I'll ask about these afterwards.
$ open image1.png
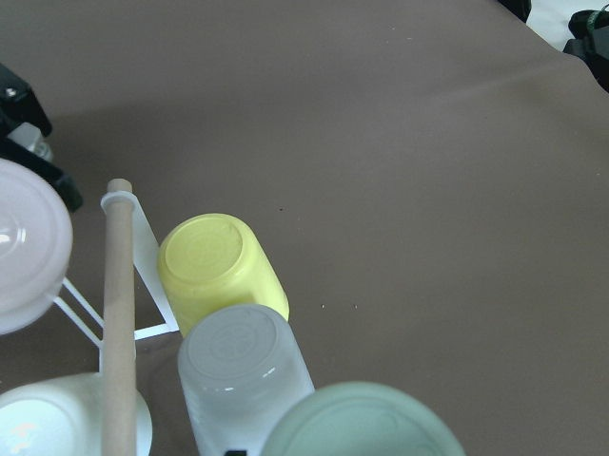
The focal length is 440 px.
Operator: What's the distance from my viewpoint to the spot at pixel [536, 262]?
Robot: The distance between the lens and the spot at pixel [536, 262] is 429mm.
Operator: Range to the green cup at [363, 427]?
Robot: By my estimate, the green cup at [363, 427] is 159mm from the camera.
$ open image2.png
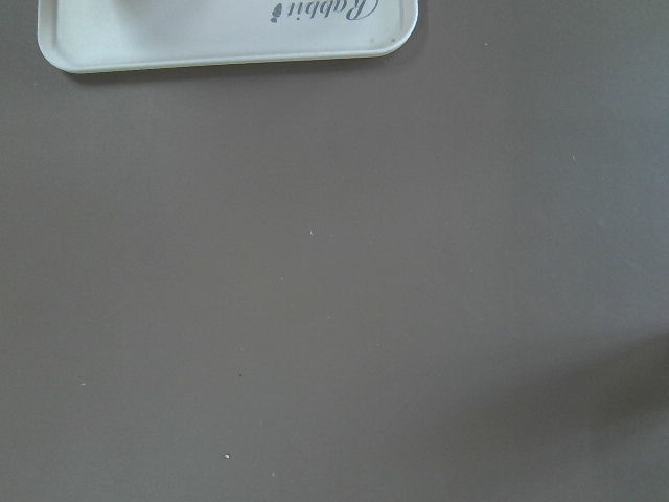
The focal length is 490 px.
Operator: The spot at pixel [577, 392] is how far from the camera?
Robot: The distance between the lens and the spot at pixel [577, 392] is 359mm.
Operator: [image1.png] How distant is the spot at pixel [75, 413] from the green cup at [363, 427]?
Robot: Measured point to point, the green cup at [363, 427] and the spot at pixel [75, 413] are 127mm apart.
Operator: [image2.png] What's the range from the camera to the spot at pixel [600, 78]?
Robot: Looking through the camera, the spot at pixel [600, 78] is about 376mm away.
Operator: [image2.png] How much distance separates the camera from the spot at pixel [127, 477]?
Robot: The camera's distance to the spot at pixel [127, 477] comes out to 372mm.
